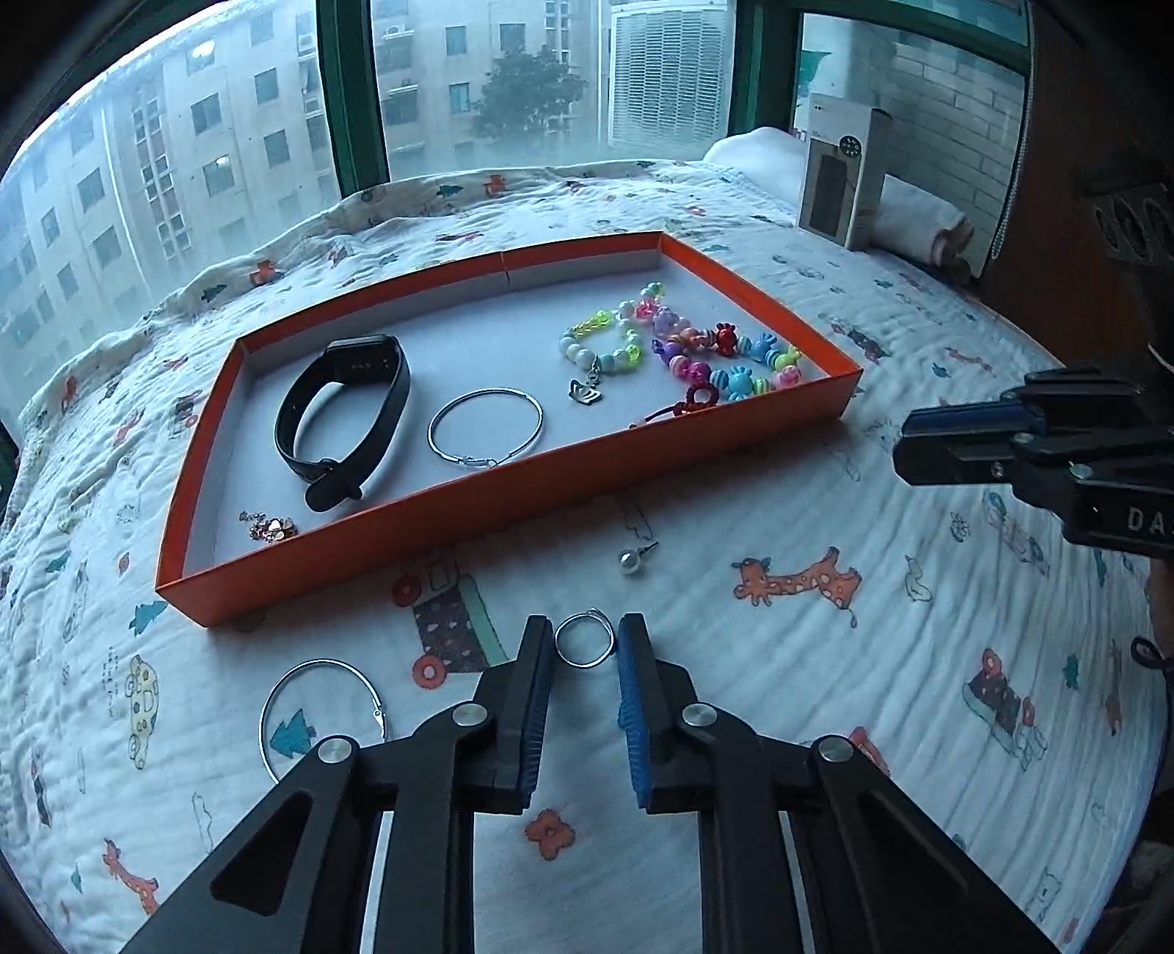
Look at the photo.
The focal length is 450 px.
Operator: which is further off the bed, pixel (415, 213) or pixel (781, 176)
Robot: pixel (781, 176)
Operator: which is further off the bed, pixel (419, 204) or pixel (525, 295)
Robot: pixel (419, 204)
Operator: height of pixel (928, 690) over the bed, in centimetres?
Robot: 0.0
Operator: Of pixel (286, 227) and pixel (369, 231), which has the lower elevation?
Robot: pixel (369, 231)
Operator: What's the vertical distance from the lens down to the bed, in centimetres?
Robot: 12.7
